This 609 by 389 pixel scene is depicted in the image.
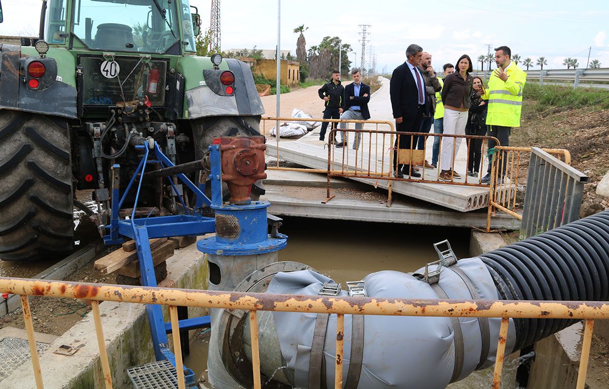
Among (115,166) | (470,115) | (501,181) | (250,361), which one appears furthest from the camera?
(470,115)

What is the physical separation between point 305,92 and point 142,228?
41341 mm

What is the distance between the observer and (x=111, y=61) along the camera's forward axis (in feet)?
14.9

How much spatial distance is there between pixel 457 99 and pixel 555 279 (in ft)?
16.6

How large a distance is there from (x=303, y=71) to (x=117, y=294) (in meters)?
60.1

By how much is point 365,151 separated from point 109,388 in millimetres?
7928

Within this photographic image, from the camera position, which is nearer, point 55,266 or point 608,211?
point 608,211

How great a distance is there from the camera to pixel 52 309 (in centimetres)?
388

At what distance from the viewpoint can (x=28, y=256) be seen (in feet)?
14.8

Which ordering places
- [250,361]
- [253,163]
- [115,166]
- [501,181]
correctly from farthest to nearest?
[501,181] > [115,166] > [253,163] > [250,361]

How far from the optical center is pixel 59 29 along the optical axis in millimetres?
4660

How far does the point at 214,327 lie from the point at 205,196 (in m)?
1.66

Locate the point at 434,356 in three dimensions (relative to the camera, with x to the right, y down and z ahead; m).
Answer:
(0.51, 0.64, 2.04)

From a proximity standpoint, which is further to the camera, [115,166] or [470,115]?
[470,115]

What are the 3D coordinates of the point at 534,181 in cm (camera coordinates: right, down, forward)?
(214, -12, 485)

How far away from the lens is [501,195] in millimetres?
6352

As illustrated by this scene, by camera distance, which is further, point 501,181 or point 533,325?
point 501,181

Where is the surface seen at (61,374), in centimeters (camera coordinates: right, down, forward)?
(-122, 90, 261)

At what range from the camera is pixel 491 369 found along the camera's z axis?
12.3 feet

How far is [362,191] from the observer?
711 cm

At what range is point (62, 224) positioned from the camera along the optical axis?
4316 mm

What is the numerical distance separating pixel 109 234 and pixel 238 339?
7.26 feet

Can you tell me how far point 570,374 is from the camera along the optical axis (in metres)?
2.97
